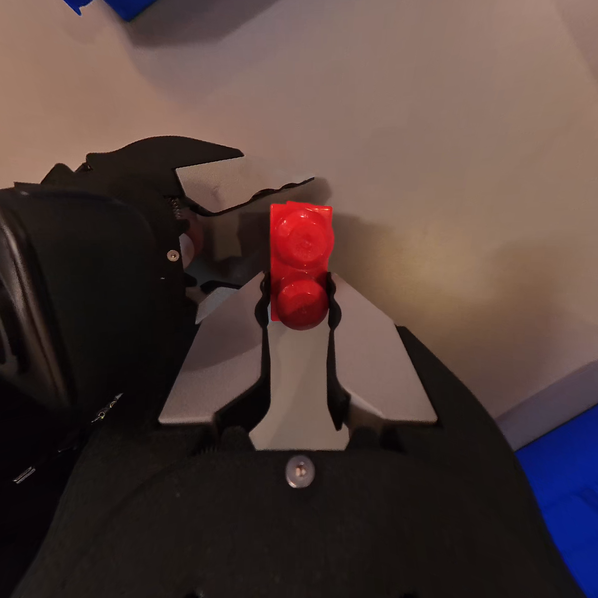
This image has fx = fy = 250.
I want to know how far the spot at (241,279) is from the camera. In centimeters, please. 22.2 cm
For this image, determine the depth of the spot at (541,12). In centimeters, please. 17.1 cm
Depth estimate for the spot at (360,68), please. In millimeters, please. 185 mm
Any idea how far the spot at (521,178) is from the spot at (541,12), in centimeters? 10.6 cm
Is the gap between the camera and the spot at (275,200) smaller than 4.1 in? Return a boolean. False
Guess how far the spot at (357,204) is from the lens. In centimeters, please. 20.4 cm
